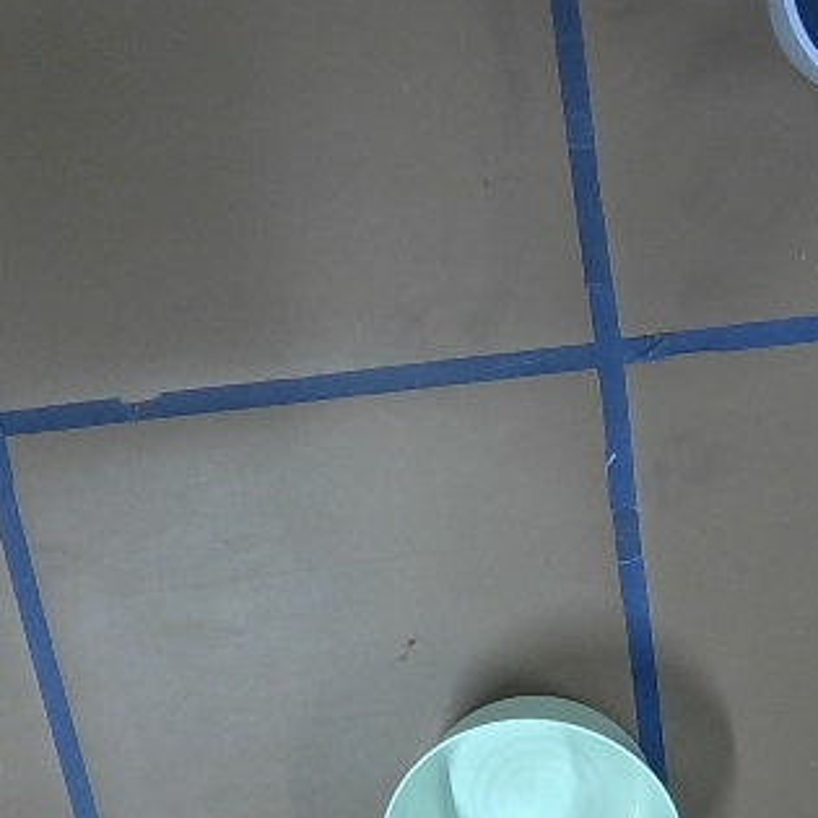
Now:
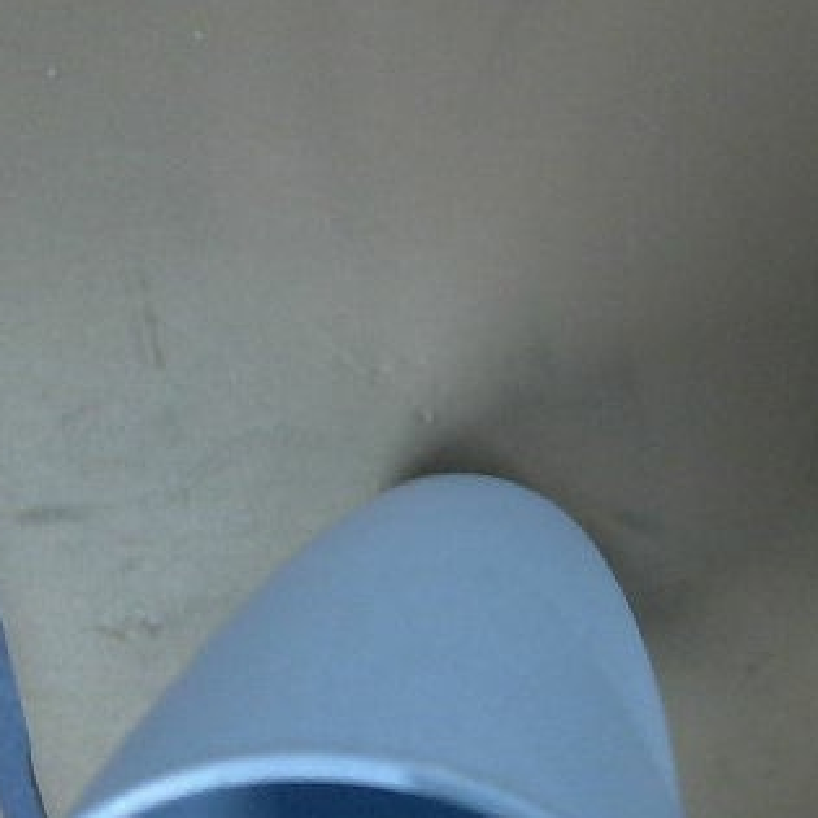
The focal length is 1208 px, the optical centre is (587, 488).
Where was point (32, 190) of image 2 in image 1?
out of view
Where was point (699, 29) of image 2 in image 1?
out of view
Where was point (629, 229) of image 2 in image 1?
out of view
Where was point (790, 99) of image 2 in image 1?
out of view
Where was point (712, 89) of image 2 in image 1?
out of view
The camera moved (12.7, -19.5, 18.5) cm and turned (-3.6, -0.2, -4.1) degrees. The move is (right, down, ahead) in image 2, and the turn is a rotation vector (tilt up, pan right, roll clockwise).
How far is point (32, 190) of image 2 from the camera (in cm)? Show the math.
Match in image 1: out of view, so can't triangulate
Depth ≈ 20.5 cm
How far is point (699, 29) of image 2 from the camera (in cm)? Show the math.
Match in image 1: out of view, so can't triangulate
Depth ≈ 19.1 cm
